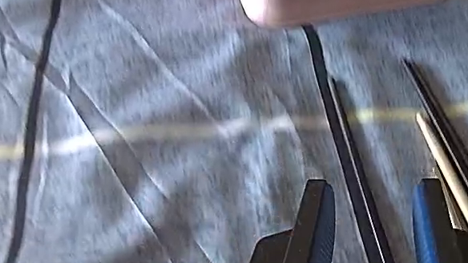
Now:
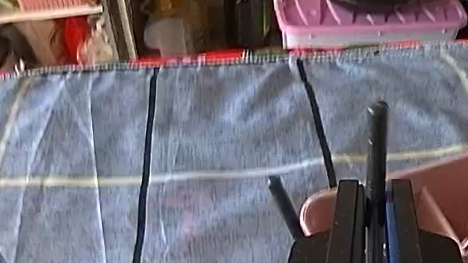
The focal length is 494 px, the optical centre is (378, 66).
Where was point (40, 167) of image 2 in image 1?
out of view
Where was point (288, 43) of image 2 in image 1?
out of view
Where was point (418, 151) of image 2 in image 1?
out of view
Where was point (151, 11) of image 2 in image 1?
out of view
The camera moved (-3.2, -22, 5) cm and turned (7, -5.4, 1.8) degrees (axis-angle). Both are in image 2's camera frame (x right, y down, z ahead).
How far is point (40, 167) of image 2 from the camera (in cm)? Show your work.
In image 1: out of view, so can't triangulate
Depth by eye ≈ 37.5 cm
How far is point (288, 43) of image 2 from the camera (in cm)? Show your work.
In image 1: out of view, so can't triangulate
Depth by eye ≈ 134.3 cm
